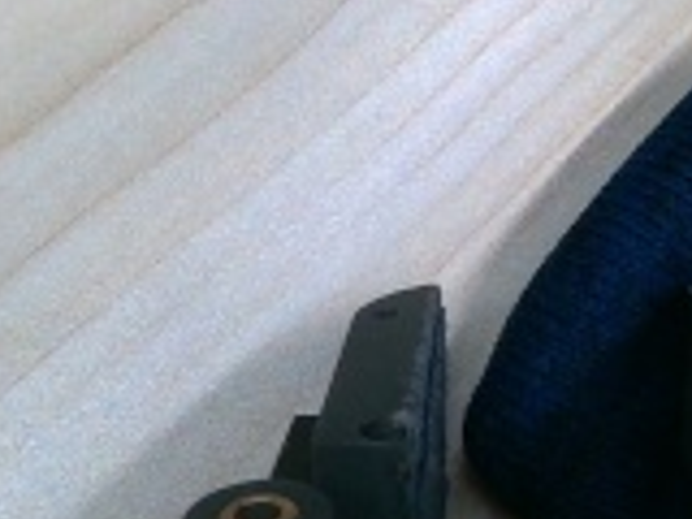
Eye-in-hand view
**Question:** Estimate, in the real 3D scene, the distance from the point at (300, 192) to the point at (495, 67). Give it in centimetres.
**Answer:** 3.3 centimetres

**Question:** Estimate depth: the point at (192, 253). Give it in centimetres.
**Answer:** 12.2 centimetres

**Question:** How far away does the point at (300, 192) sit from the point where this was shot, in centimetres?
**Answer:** 12.5 centimetres

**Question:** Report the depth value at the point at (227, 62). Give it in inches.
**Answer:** 5.2 inches

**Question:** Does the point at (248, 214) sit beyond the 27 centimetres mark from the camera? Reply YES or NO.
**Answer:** NO

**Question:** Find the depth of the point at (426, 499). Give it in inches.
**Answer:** 3.2 inches

